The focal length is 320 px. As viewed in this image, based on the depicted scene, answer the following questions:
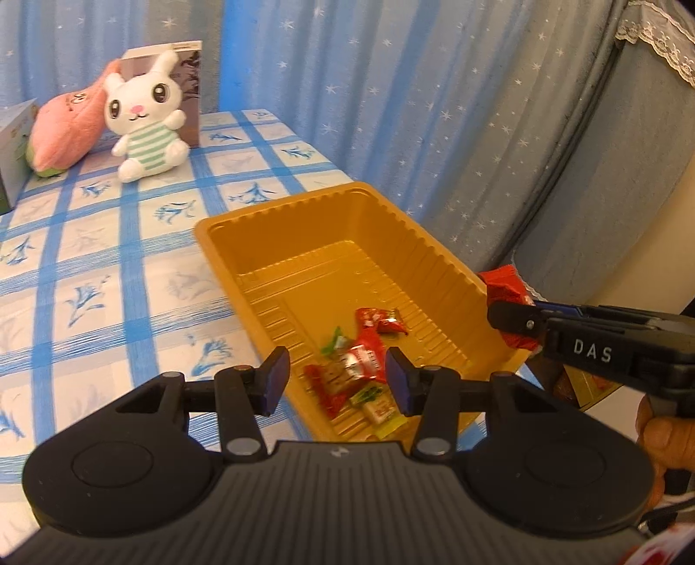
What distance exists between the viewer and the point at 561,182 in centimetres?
90.1

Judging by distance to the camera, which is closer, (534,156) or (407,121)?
(407,121)

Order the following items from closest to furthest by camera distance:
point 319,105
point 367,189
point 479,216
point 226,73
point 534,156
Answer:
point 367,189
point 226,73
point 319,105
point 534,156
point 479,216

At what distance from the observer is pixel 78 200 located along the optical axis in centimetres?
35.3

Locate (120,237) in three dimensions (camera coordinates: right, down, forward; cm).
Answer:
(-26.2, -4.6, 32.5)

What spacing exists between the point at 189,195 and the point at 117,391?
0.912ft

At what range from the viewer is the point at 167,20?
42.2cm

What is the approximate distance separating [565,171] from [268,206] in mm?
1058

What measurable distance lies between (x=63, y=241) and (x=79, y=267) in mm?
66

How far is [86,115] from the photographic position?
1.178 ft

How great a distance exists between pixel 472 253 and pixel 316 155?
3.026 feet

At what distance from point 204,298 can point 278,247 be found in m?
0.095

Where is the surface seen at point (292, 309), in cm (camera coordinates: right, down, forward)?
(-4.6, 3.3, 31.3)

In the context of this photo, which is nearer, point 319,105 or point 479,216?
point 319,105

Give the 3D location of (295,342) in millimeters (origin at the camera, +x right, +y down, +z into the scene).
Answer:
(-40, 61, 288)

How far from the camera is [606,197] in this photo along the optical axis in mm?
724

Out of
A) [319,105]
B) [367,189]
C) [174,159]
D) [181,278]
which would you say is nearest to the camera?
[181,278]

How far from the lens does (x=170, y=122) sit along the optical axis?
38.2 centimetres

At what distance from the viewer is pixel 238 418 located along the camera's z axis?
0.070 meters

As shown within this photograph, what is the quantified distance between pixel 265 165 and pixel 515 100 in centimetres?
86.1

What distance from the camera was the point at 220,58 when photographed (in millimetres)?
568

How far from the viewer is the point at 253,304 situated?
1.006ft

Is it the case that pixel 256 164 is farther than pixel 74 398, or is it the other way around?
pixel 256 164
